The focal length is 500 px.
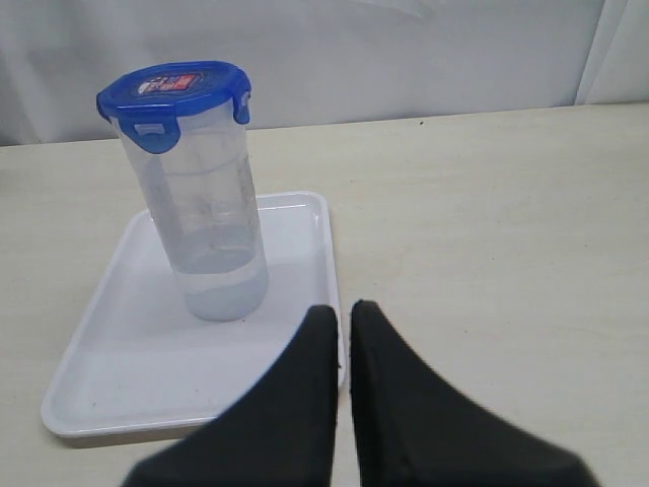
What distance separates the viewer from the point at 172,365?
357mm

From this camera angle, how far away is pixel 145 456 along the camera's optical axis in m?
0.30

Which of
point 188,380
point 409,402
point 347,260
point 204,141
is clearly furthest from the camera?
point 347,260

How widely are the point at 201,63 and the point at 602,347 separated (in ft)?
1.08

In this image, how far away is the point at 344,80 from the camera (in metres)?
0.66

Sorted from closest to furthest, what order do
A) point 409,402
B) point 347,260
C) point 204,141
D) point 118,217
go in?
point 409,402 < point 204,141 < point 347,260 < point 118,217

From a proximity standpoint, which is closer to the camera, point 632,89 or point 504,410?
point 504,410

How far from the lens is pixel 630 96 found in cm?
65.6

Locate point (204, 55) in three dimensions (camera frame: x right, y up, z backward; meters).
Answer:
(-0.154, 0.217, -0.645)

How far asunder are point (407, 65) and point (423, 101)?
0.184 ft

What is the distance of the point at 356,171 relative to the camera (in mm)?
569

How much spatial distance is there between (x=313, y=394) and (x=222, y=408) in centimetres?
27.2

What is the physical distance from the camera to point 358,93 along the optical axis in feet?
2.20

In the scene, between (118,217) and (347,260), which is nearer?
(347,260)

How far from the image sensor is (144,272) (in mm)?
446

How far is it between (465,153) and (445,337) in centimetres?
29.0

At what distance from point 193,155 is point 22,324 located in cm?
23.6

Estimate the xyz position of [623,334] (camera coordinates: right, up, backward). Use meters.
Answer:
(0.206, -0.075, -0.347)

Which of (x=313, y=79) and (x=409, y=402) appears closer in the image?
(x=409, y=402)

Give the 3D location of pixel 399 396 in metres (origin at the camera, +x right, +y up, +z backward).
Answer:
(0.011, -0.025, -0.074)

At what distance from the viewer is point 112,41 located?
636 millimetres

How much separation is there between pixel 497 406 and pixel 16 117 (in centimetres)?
71.7

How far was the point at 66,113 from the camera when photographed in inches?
27.57
